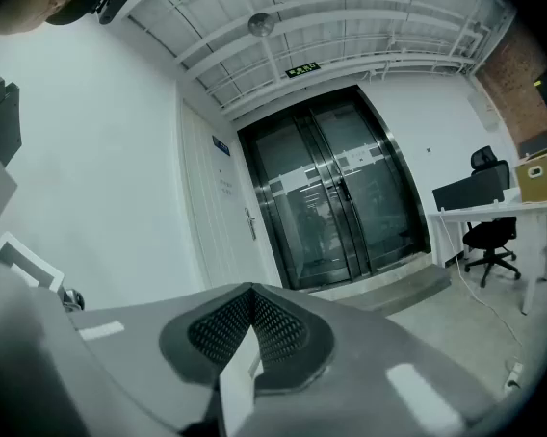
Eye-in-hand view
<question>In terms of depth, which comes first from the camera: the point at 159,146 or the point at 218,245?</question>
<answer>The point at 159,146</answer>
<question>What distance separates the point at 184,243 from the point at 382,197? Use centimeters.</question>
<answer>202.2cm</answer>
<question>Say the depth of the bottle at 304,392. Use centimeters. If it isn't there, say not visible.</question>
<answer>not visible</answer>
